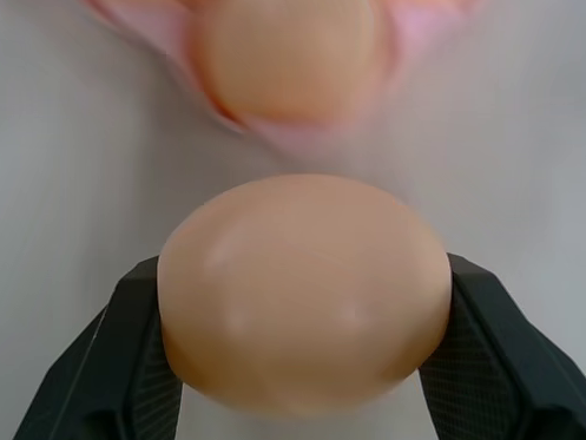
The distance separating pixel 487,379 and the smooth pale-orange loose egg @ 303,291 is roughly 0.03 m.
The distance separating pixel 293,398 and pixel 224,262 is roughly 0.02 m.
The distance separating pixel 356,348 and pixel 351,273 is roughly 0.01 m.
The distance separating pixel 224,395 and pixel 63,360 is roughly 0.02 m.
Pixel 224,395 is at a depth of 0.07 m.
Along the camera's viewing axis, the smooth pale-orange loose egg @ 303,291 is 0.07 m out.
